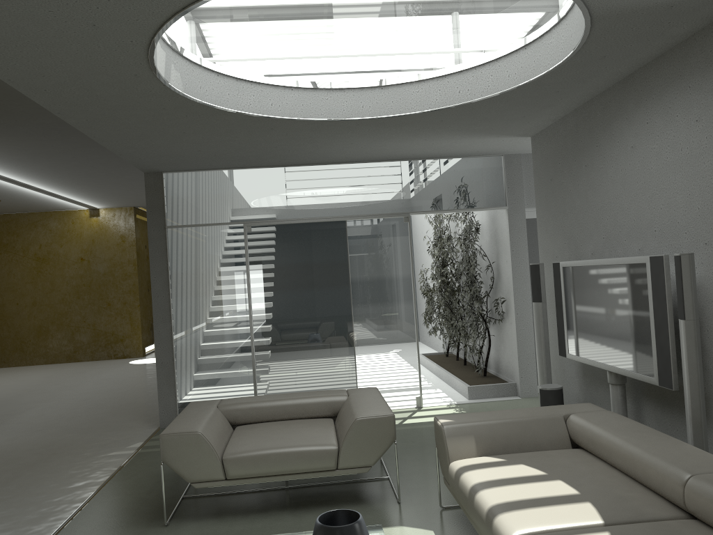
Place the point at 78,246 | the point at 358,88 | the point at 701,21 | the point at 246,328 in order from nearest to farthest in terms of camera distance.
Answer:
the point at 701,21, the point at 358,88, the point at 246,328, the point at 78,246

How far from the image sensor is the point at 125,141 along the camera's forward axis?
5.11 metres

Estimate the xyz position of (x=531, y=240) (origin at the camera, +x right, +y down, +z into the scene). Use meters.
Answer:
(2.00, -0.31, 7.05)

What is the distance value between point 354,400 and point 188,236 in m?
3.06

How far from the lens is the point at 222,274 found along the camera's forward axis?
6576mm

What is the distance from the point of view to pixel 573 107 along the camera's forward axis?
4973 millimetres

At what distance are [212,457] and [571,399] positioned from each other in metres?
3.25

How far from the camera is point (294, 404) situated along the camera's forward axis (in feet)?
15.1

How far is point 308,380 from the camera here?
21.6ft

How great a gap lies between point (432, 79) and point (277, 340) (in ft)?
10.6

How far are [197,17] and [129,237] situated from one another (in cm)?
1082

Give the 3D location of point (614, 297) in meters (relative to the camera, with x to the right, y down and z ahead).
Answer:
(1.72, 0.20, 4.12)

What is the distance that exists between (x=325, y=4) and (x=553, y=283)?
3.43m

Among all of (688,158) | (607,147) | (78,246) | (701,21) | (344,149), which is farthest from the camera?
(78,246)

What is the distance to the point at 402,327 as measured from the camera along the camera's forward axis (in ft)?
21.9

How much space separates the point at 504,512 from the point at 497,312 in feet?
16.3

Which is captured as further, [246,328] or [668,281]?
[246,328]

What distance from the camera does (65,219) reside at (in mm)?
13370

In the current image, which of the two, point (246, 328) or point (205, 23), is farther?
point (246, 328)

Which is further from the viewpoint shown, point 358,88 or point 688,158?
point 358,88

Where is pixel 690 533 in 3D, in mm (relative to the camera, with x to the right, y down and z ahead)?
(1247, 992, 2306)

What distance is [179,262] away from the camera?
6543mm

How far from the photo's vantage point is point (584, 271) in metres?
4.54
